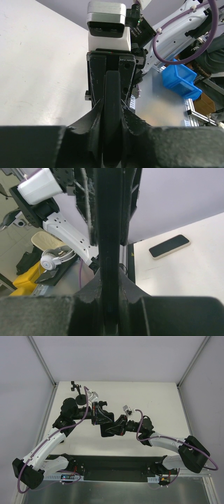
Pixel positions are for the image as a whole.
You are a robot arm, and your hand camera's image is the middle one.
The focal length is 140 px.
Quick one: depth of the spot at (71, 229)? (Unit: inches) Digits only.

17.2

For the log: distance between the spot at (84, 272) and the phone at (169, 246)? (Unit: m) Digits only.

0.419

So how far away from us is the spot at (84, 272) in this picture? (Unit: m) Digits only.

0.696

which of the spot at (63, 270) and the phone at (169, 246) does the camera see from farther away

spot at (63, 270)

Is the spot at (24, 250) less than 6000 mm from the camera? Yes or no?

yes

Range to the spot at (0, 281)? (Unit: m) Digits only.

2.143

